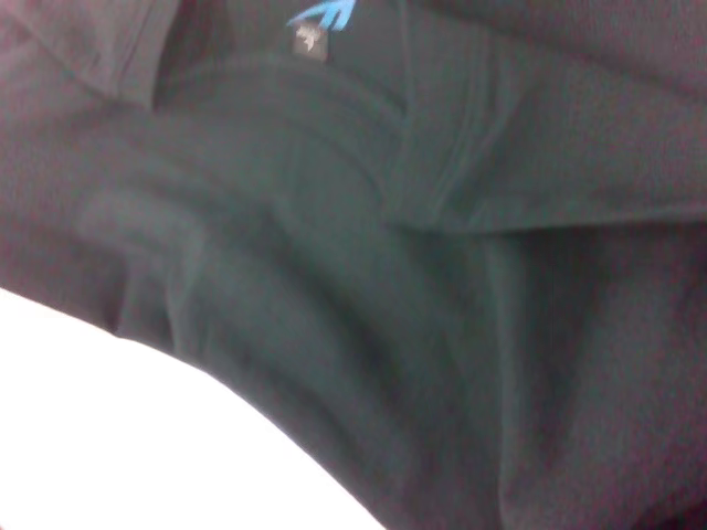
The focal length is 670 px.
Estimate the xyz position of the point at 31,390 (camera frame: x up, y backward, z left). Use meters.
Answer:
(-0.072, -0.396, 0.193)

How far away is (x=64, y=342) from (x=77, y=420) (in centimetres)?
4.5

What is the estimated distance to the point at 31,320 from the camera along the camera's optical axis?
0.404 metres

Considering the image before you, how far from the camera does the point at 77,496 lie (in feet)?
1.177

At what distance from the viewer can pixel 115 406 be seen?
1.149 ft

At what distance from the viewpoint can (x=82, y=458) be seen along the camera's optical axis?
36.0 cm

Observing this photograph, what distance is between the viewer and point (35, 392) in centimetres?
39.3

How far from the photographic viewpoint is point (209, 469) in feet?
1.007

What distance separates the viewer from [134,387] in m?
0.343

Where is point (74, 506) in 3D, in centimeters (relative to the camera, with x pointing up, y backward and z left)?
(-12.7, -35.9, 15.2)

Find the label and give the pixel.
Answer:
(310, 43)

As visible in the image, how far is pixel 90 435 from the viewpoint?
0.359 metres

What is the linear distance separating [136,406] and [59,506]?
0.268 feet

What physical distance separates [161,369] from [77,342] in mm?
72
